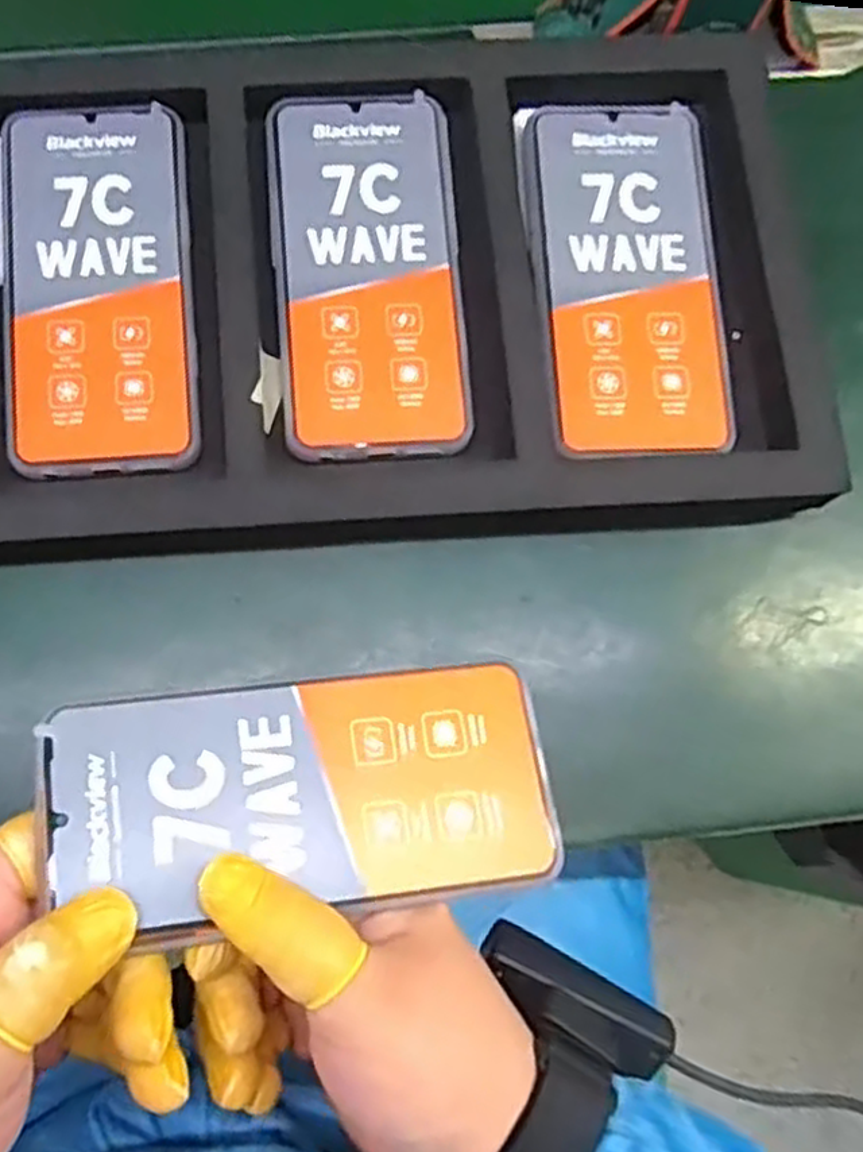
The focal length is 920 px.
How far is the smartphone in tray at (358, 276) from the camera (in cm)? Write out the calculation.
Endpoints: (355, 102), (381, 455)
Physical span ≈ 15.2 cm
Apparent span = sqrt((381 - 355)^2 + (455 - 102)^2) = 354 px
Depth = focal length * physical span / apparent span = 920 * 15.2 / 354 = 39.5 cm
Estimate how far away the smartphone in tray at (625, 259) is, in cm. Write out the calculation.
Endpoints: (604, 107), (647, 454)
Physical span ≈ 15.2 cm
Apparent span = sqrt((647 - 604)^2 + (454 - 107)^2) = 350 px
Depth = focal length * physical span / apparent span = 920 * 15.2 / 350 = 40.0 cm
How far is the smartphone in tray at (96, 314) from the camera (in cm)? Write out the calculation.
Endpoints: (87, 109), (104, 473)
Physical span ≈ 15.4 cm
Apparent span = sqrt((104 - 87)^2 + (473 - 109)^2) = 364 px
Depth = focal length * physical span / apparent span = 920 * 15.4 / 364 = 38.9 cm
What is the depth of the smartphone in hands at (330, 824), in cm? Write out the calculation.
Endpoints: (38, 837), (548, 783)
Physical span ≈ 16.6 cm
Apparent span = sqrt((548 - 38)^2 + (837 - 783)^2) = 513 px
Depth = focal length * physical span / apparent span = 920 * 16.6 / 513 = 29.8 cm
